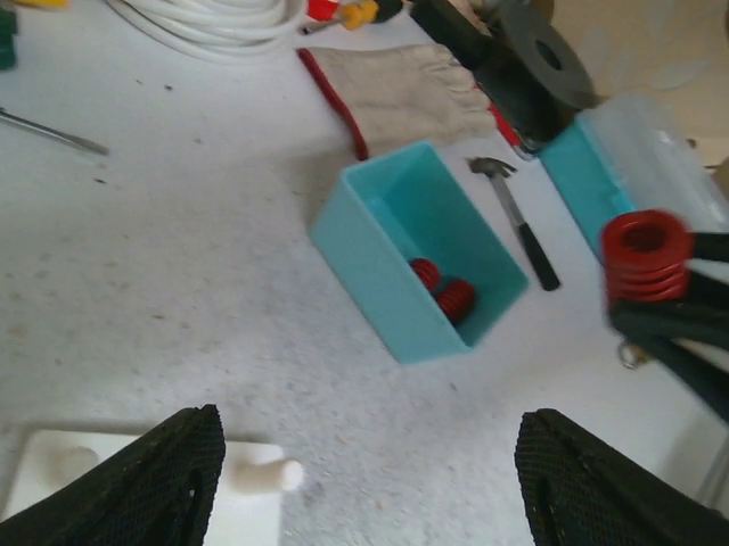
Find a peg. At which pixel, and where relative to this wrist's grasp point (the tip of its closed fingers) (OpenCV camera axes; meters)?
[268,472], offset (-0.047, 0.054, 0.104)

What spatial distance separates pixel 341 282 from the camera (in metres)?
0.340

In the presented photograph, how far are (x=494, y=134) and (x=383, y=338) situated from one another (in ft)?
1.221

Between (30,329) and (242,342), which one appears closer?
(30,329)

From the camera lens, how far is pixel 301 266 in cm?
32.7

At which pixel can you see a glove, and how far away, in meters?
[399, 85], 0.469 meters

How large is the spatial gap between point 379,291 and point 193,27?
260 mm

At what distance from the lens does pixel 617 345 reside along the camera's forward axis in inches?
20.90

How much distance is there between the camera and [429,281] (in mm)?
358

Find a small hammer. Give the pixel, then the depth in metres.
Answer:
(518,222), 0.509 metres

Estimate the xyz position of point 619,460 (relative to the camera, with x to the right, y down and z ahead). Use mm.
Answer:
(38, 28, 67)

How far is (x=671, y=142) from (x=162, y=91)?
1.838 ft

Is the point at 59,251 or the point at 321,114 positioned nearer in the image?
the point at 59,251

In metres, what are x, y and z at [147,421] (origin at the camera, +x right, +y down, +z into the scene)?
(-0.118, 0.075, 0.232)

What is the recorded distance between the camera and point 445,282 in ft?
1.278

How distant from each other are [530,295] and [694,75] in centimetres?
41.1

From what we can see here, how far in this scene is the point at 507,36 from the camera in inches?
22.39

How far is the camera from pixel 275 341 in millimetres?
291

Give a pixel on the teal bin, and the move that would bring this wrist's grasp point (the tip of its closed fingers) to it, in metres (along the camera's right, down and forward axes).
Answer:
[376, 245], offset (0.002, -0.056, 0.198)

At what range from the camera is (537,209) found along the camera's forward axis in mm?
558

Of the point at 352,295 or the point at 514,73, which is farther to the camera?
the point at 514,73
